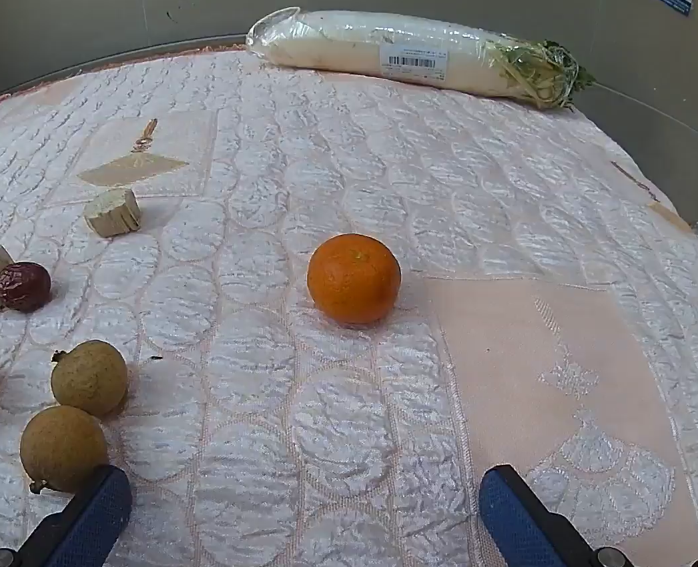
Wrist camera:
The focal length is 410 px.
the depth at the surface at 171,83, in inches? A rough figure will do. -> 14 inches
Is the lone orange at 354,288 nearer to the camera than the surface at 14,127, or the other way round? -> the lone orange at 354,288
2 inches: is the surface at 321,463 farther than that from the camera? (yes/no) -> yes
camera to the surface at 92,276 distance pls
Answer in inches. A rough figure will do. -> 6 inches
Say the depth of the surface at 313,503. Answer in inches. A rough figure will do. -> 4 inches
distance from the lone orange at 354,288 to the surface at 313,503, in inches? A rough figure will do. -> 3 inches
